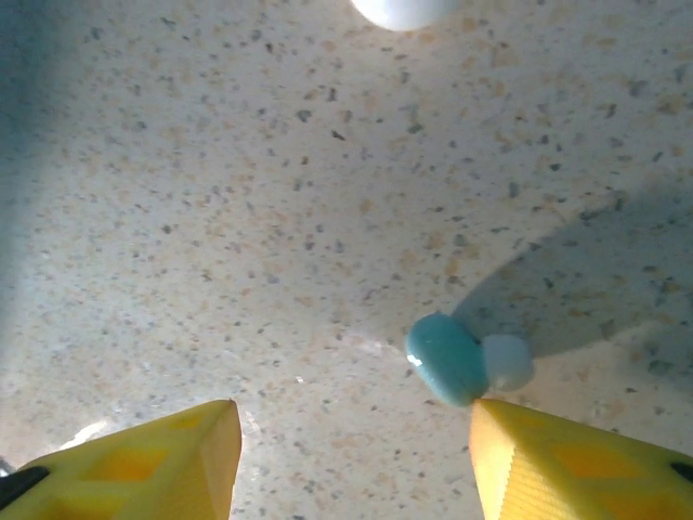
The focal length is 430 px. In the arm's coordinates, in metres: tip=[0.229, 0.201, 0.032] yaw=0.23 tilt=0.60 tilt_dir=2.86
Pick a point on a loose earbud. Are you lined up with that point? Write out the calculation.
Loose earbud: at (455, 360)
Going straight down, the gripper lands at: (398, 381)
Error right in the image: about 0.016 m
Error up in the image: about 0.012 m
Image right, in the arm's axes = (cos(yaw), sin(yaw)) = (cos(0.23), sin(0.23)) = (0.974, 0.228)
Image up, in the arm's axes = (-sin(yaw), cos(yaw)) = (-0.228, 0.974)
Move = error right * image right + error up * image up = 0.016 * (0.974, 0.228) + 0.012 * (-0.228, 0.974) = (0.013, 0.015) m
Target = tip + move = (0.229, 0.201) + (0.013, 0.015) = (0.242, 0.216) m
Distance to move = sqrt(0.013^2 + 0.015^2) = 0.01985 m
Lined up (within 0.02 m)? 0.01985 < 0.02, so yes
